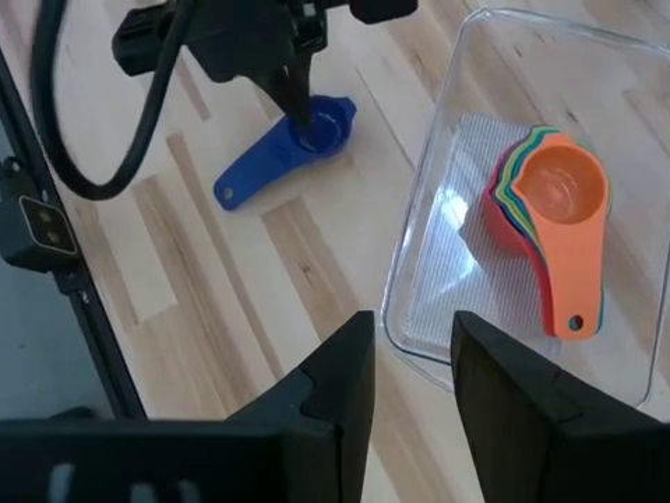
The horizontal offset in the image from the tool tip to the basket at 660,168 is 23.6 cm right.
